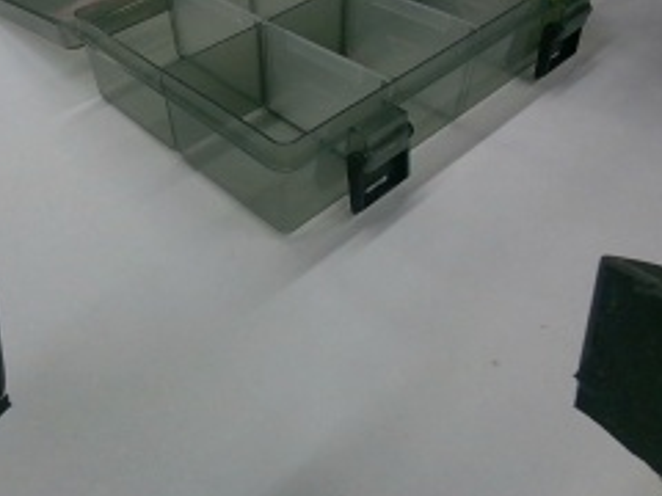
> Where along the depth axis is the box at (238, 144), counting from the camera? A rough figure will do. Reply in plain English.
It's 19 cm away.
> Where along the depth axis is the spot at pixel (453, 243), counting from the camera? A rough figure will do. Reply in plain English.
It's 22 cm away.
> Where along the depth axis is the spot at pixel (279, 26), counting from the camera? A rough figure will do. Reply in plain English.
It's 22 cm away.
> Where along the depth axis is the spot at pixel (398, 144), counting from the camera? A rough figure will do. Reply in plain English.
It's 21 cm away.
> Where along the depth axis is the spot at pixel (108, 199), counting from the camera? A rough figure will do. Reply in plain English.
It's 22 cm away.
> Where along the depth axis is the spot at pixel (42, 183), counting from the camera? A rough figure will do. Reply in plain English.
It's 23 cm away.
